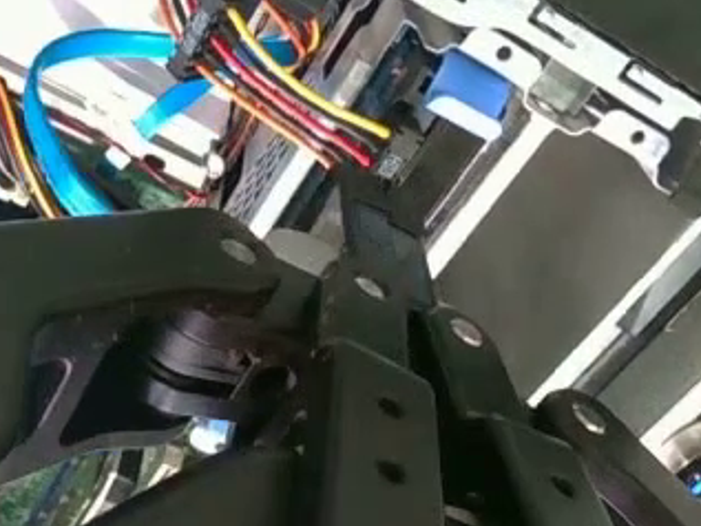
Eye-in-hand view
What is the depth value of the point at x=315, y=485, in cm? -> about 7.7 cm
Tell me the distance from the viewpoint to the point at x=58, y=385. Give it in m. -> about 0.095 m
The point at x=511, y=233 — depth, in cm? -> about 31.8 cm
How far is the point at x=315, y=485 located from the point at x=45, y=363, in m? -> about 0.035 m
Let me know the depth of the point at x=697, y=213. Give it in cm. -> about 19.0 cm
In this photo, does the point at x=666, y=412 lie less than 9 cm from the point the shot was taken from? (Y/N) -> N
